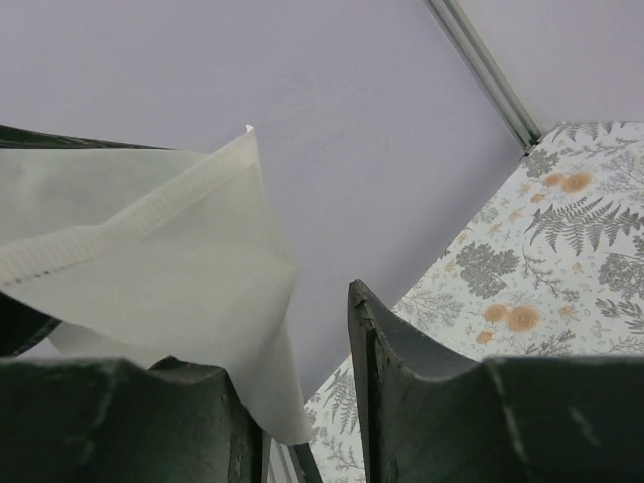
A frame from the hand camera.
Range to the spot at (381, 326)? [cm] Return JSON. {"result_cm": 9.8}
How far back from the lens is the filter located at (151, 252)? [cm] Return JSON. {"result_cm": 9.8}
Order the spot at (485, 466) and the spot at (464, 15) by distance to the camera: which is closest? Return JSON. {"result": "spot at (485, 466)"}
